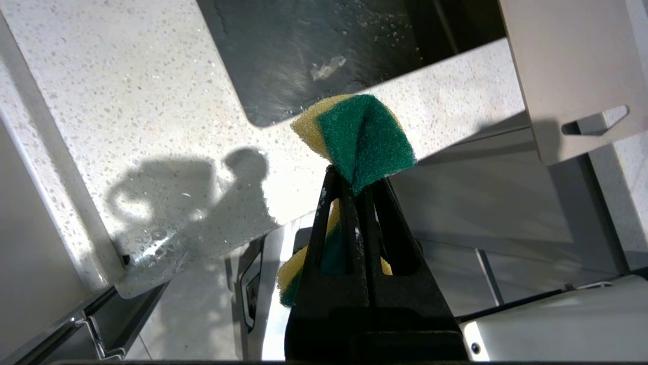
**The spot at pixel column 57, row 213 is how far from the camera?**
23.2 centimetres.

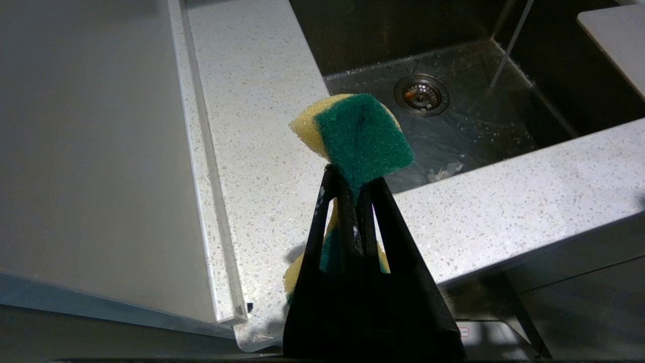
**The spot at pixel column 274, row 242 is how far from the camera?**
31.3 centimetres.

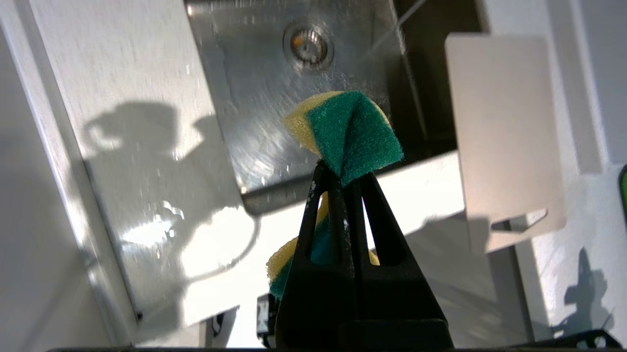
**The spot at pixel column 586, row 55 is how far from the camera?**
58.0 centimetres.

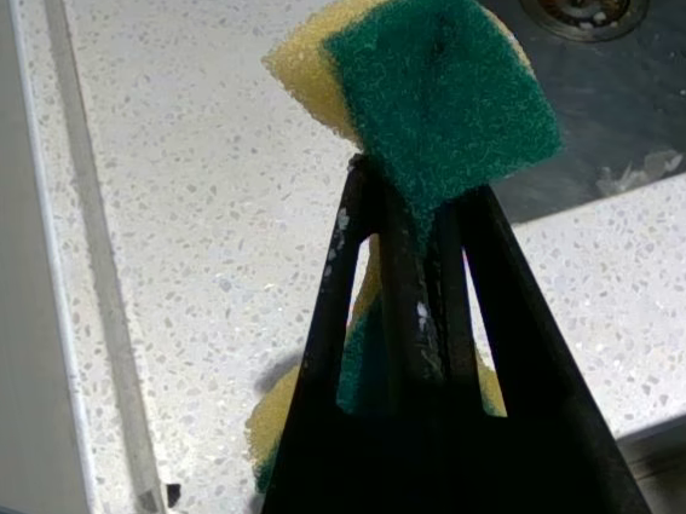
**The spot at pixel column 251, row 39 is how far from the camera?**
36.7 centimetres.

